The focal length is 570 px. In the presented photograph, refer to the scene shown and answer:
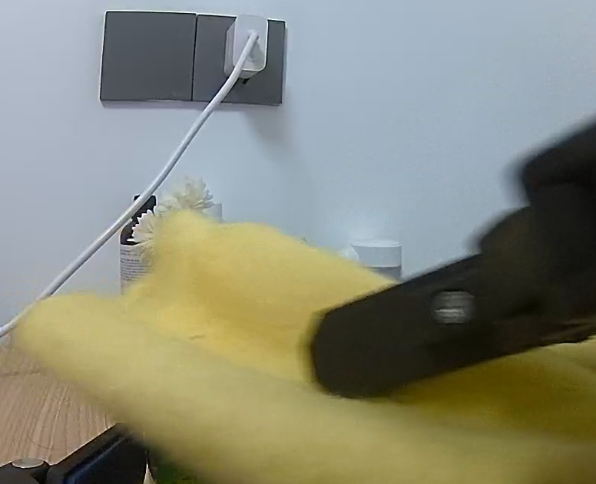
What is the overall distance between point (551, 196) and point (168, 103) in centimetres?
46.0

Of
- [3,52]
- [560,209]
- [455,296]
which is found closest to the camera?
[560,209]

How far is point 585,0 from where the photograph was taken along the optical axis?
1.916 feet

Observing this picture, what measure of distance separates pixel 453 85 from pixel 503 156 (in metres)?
0.092

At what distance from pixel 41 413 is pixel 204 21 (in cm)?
35.3

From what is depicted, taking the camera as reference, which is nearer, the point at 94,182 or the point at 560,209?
the point at 560,209

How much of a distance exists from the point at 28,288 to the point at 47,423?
0.232 meters

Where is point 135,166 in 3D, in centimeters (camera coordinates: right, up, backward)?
(-13.9, 6.6, -47.8)

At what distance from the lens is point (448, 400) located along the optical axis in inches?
3.46

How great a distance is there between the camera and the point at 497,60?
560 millimetres

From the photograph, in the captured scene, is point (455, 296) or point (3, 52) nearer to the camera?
point (455, 296)

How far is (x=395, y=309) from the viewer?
3.39 inches

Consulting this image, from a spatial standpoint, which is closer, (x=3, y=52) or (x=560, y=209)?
(x=560, y=209)

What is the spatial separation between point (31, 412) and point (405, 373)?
0.837 feet

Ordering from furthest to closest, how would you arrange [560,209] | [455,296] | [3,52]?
[3,52], [455,296], [560,209]

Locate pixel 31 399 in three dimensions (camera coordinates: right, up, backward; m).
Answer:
(-0.153, -0.087, -0.294)

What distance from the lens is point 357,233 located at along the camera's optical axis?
1.771 ft

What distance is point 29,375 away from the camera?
32.8 cm

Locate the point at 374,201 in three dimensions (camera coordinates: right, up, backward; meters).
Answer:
(0.072, 0.039, -0.540)

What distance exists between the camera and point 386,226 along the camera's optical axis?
54.7 centimetres

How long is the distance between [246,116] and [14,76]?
210mm

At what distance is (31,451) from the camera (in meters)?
0.230

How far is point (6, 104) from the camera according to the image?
440mm
